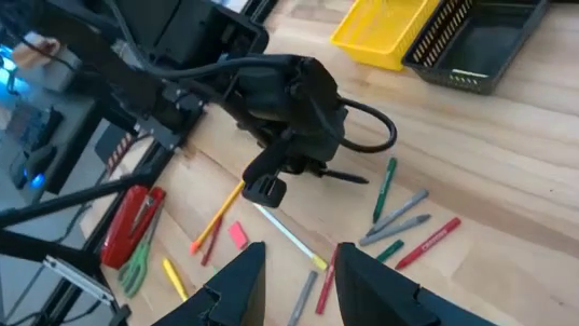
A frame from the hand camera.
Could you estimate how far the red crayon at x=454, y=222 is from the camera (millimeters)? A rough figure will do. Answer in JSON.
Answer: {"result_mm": 379}
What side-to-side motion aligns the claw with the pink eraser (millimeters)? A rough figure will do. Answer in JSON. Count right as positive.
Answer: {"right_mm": -62}
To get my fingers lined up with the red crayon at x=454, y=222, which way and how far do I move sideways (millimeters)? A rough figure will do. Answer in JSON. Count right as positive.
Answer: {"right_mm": 189}
